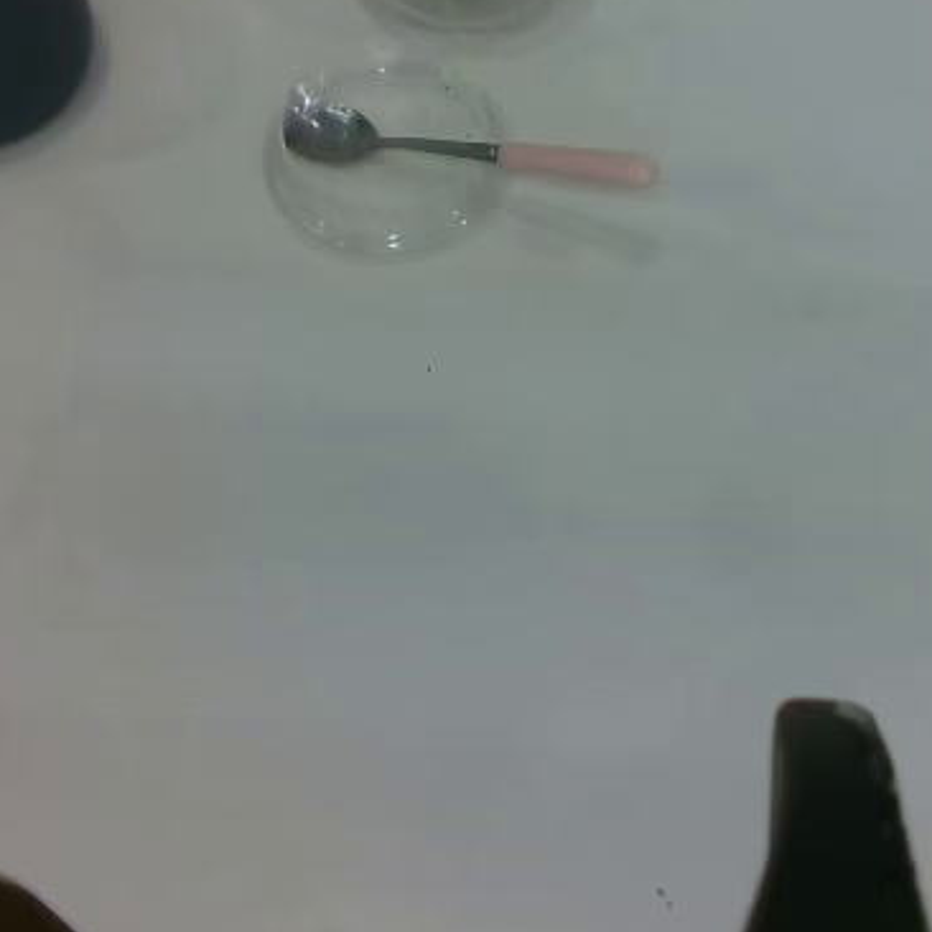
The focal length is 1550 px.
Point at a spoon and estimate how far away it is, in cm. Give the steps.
Location: (324, 131)
Endpoints: (283, 119), (617, 185)
Span in the image = √((617 − 283)² + (185 − 119)²) = 340 px
Physical span ≈ 12.4 cm
Distance from the camera = focal length × physical span / span in the image = 1550 × 12.4 / 340 = 56.5 cm
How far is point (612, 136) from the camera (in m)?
0.57
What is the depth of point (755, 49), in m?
0.59
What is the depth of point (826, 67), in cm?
58.3
